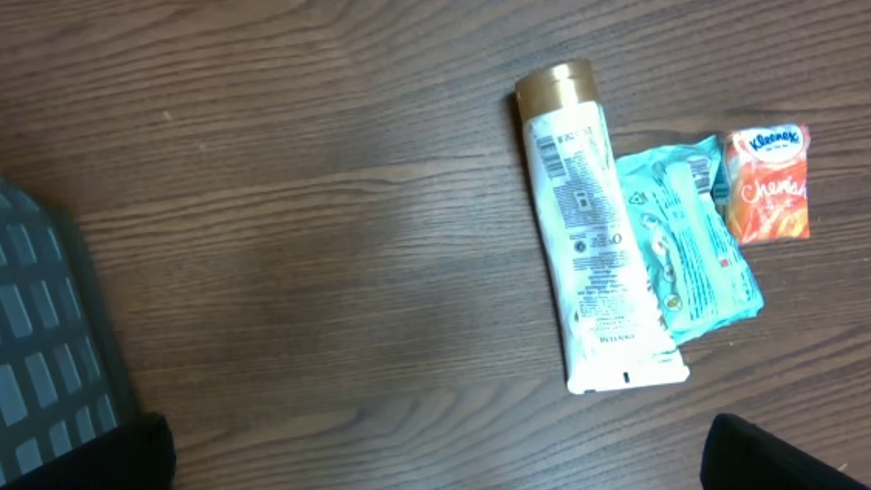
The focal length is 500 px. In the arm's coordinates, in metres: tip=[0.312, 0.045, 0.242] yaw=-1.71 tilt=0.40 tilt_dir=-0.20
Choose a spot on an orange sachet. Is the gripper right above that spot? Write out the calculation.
Orange sachet: pixel (769, 181)
Going straight down, the gripper lands at: (417, 294)
Gap right in the image ≈ 0.219 m
Gap up in the image ≈ 0.075 m
Image right, in the arm's axes = (cos(yaw), sin(yaw)) = (cos(-1.71), sin(-1.71)) = (-0.139, -0.990)
Image up, in the arm's axes = (-sin(yaw), cos(yaw)) = (0.990, -0.139)
Move = gap right × image right + gap up × image up = 0.219 × (-0.139, -0.990) + 0.075 × (0.990, -0.139) = (0.044, -0.227) m
Goal = tip + move = (0.312, 0.045) + (0.044, -0.227) = (0.356, -0.182) m
Distance to move = √(0.044² + (-0.227)²) = 0.231 m
Lined up (within 0.02 m)? 0.231 ≥ 0.02, so no
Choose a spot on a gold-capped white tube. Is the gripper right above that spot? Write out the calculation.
Gold-capped white tube: pixel (590, 248)
Going straight down, the gripper lands at: (417, 294)
Gap right in the image ≈ 0.106 m
Gap up in the image ≈ 0.033 m
Image right, in the arm's axes = (cos(yaw), sin(yaw)) = (cos(-1.71), sin(-1.71)) = (-0.139, -0.990)
Image up, in the arm's axes = (-sin(yaw), cos(yaw)) = (0.990, -0.139)
Move = gap right × image right + gap up × image up = 0.106 × (-0.139, -0.990) + 0.033 × (0.990, -0.139) = (0.018, -0.110) m
Goal = tip + move = (0.312, 0.045) + (0.018, -0.110) = (0.330, -0.065) m
Distance to move = √(0.018² + (-0.110)²) = 0.111 m
Lined up (within 0.02 m)? 0.111 ≥ 0.02, so no
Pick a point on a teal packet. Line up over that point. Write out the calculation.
Teal packet: pixel (690, 248)
Going straight down, the gripper lands at: (417, 294)
Gap right in the image ≈ 0.173 m
Gap up in the image ≈ 0.033 m
Image right, in the arm's axes = (cos(yaw), sin(yaw)) = (cos(-1.71), sin(-1.71)) = (-0.139, -0.990)
Image up, in the arm's axes = (-sin(yaw), cos(yaw)) = (0.990, -0.139)
Move = gap right × image right + gap up × image up = 0.173 × (-0.139, -0.990) + 0.033 × (0.990, -0.139) = (0.009, -0.176) m
Goal = tip + move = (0.312, 0.045) + (0.009, -0.176) = (0.321, -0.131) m
Distance to move = √(0.009² + (-0.176)²) = 0.176 m
Already lined up (within 0.02 m)? 0.176 ≥ 0.02, so no
